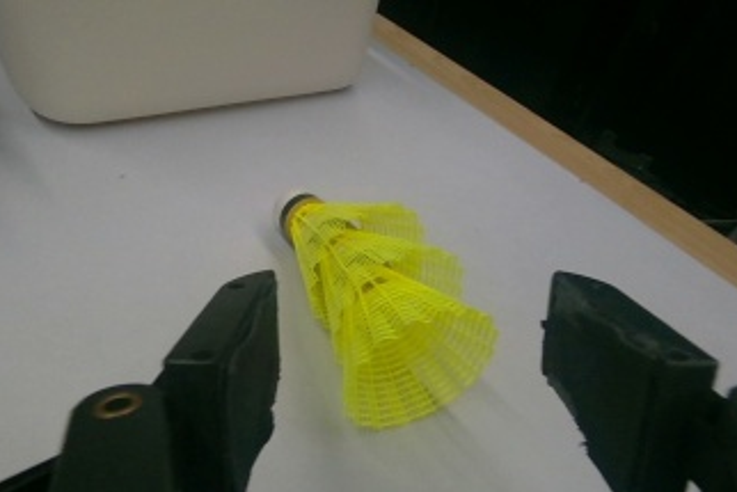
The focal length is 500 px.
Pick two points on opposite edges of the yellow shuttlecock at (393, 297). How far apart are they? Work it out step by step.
True size: about 9.4 cm
Opposite edges: (360, 205), (434, 407)
Apparent size = sqrt((434 - 360)^2 + (407 - 205)^2) = 215 px
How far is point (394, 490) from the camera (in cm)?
18.6
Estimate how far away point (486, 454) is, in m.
0.204
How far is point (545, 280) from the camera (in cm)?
29.0
